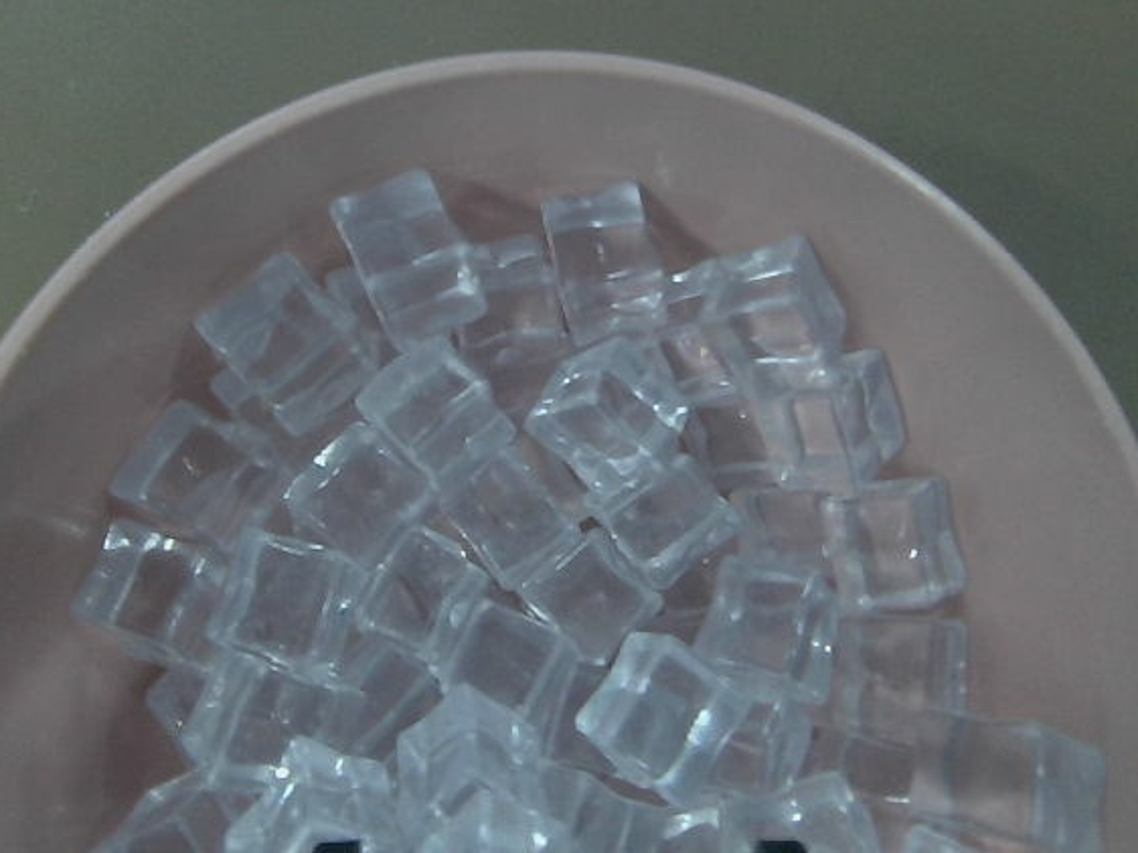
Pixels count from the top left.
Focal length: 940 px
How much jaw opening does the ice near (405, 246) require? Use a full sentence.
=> The ice near (405, 246) is approximately 0.021 m in width.
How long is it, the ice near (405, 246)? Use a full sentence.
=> The actual length of the ice near (405, 246) is close to 0.031 m.
